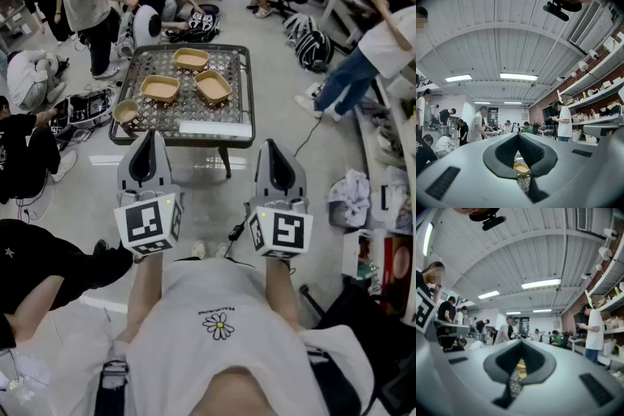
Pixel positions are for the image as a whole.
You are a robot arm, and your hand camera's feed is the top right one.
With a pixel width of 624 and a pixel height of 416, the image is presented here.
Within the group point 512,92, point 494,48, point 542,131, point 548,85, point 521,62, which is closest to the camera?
point 494,48

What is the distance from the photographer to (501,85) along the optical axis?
2487mm

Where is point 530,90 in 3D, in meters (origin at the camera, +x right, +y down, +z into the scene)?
(0.607, -0.771, 3.499)

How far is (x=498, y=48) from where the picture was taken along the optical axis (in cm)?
119.3

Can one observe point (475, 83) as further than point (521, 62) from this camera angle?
Yes

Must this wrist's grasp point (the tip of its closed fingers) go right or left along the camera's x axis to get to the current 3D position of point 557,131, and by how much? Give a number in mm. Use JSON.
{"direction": "right", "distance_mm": 824}

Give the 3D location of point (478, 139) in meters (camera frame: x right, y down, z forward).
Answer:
(-0.828, 0.731, 0.992)

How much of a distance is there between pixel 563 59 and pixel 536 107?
3.395 metres

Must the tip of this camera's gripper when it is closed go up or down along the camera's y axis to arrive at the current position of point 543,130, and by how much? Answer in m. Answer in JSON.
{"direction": "down", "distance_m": 1.108}

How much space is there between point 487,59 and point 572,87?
8.052 ft

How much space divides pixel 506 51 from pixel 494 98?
3441 millimetres

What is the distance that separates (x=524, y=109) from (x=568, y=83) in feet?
13.653

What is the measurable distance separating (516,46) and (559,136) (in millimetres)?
2320

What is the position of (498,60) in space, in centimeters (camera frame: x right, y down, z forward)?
(-63.8, -132.0, 155.9)

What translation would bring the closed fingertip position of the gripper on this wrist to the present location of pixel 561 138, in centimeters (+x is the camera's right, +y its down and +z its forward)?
(82.5, 62.1, 88.9)

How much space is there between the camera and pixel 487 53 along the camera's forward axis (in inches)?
49.74

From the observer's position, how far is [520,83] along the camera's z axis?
2.603 meters

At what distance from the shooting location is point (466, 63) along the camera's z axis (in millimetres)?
1369

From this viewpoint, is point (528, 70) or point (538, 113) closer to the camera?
point (528, 70)

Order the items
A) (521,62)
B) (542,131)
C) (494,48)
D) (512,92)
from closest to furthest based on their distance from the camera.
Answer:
(494,48) → (521,62) → (542,131) → (512,92)

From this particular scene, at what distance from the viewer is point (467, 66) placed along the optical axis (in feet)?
4.942

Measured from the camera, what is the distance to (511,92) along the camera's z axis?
3.529 metres

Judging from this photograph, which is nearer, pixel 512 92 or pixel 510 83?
pixel 510 83

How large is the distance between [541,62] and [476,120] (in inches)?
94.52

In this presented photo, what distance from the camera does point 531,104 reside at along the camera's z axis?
5.153 metres

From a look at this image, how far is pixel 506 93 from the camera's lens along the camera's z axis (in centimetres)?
370.7

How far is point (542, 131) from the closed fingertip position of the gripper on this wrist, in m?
2.658
